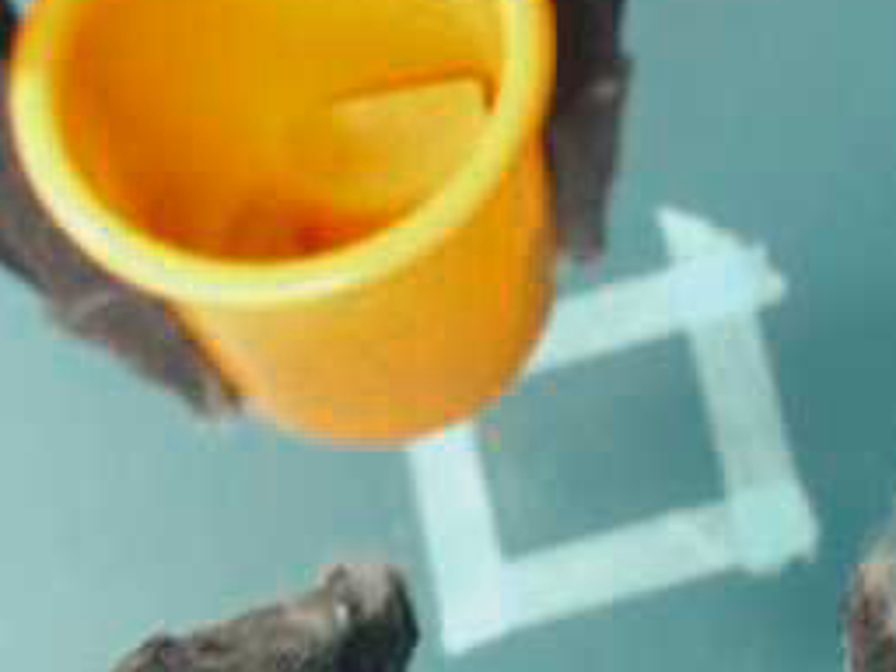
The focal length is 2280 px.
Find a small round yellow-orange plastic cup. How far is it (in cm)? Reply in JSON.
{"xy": [285, 71], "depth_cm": 27.9}
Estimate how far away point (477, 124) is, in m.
0.28
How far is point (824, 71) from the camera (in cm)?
42.1
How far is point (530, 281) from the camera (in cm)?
27.1
